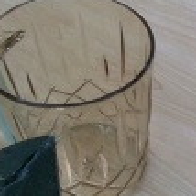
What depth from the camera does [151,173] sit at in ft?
0.838

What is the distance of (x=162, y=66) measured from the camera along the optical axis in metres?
0.323

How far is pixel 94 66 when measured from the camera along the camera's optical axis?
24.0cm

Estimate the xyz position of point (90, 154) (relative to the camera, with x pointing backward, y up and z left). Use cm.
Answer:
(-19.0, -2.6, 0.3)

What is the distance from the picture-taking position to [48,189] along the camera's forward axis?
0.291ft

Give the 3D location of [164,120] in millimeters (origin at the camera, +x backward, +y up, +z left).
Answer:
(-285, -16, -48)

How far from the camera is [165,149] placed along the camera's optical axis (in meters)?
0.267

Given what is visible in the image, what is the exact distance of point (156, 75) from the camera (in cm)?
31.6

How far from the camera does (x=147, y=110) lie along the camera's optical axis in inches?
7.75

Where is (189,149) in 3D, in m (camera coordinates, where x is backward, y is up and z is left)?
(-0.265, -0.035, -0.062)

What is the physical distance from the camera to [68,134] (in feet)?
0.581

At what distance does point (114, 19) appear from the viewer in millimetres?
211
